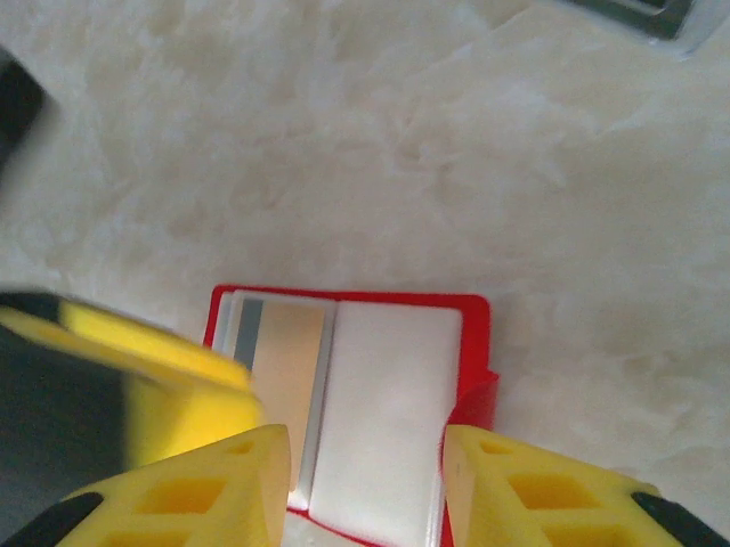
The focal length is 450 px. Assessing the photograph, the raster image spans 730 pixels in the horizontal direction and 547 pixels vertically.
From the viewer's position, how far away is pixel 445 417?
0.569 ft

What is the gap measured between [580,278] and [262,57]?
0.232 m

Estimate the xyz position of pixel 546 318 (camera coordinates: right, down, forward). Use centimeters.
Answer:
(7.4, 1.6, 18.3)

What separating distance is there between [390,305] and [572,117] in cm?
11.4

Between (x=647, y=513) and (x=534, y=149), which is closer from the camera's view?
(x=647, y=513)

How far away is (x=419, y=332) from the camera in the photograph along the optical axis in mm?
188

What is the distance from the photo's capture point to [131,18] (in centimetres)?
36.0

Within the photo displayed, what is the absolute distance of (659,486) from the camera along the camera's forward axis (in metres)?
0.156

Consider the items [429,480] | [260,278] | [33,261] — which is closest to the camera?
[429,480]

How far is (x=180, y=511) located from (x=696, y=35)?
22.8 cm

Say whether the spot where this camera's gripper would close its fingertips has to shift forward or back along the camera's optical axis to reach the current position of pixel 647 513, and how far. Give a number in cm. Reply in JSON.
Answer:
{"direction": "back", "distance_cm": 3.5}

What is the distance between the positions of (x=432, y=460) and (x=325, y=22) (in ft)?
0.819

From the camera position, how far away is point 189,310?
0.267 m

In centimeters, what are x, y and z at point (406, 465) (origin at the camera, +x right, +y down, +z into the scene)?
(1.6, 7.4, 17.8)

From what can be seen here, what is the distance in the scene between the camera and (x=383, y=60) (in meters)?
0.244

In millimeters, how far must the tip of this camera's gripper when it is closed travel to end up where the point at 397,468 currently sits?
97

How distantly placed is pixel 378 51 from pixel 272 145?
80 mm

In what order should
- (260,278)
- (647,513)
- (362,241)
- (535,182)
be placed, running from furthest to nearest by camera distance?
1. (260,278)
2. (362,241)
3. (535,182)
4. (647,513)

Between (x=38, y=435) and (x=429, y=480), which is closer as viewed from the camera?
(x=38, y=435)

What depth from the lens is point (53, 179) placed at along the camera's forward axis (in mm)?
361

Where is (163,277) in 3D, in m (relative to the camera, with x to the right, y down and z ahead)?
(-0.127, -0.001, 0.282)

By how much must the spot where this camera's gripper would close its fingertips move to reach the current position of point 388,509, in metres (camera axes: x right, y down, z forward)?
(0.008, 0.056, 0.083)

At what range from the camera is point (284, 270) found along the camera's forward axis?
244 millimetres

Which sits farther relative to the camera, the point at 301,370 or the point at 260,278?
the point at 260,278

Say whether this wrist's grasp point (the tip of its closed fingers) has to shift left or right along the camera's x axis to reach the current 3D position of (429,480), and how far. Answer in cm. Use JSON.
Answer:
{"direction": "right", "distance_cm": 2.4}

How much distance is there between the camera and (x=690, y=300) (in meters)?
0.163
